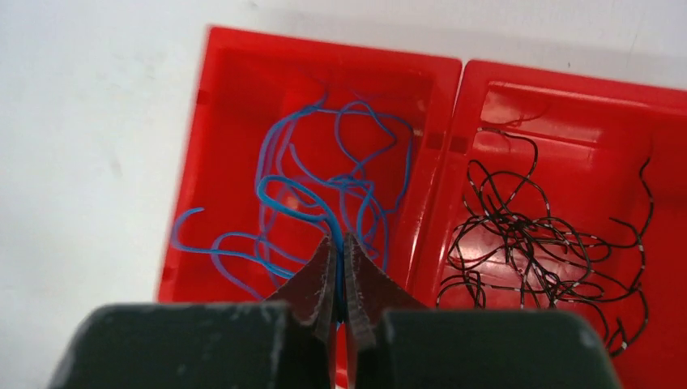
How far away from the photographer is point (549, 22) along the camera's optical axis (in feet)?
0.659

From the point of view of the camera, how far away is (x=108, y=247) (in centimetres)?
27.8

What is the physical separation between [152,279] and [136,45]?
18.1 centimetres

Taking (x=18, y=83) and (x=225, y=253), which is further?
(x=18, y=83)

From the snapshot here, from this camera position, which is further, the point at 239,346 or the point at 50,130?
the point at 50,130

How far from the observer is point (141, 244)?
0.885 ft

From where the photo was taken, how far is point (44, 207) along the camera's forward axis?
0.293 metres

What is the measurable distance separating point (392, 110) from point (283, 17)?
4.16 inches

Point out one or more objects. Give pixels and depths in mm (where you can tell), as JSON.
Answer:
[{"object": "blue cable", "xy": [300, 198]}, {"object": "red bin", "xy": [202, 146], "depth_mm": 171}]

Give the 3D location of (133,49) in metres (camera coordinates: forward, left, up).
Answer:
(0.271, 0.161, 0.112)

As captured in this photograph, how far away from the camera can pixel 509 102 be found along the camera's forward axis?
15.2 cm

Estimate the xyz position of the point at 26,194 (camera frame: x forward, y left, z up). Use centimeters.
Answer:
(29.8, 26.9, -0.1)

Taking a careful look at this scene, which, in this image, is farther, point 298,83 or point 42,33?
point 42,33

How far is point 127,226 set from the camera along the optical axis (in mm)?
273

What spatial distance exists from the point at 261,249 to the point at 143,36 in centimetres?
19.1

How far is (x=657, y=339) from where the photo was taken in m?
0.161

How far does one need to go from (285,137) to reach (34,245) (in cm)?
24.8

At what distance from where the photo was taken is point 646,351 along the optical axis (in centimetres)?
16.3
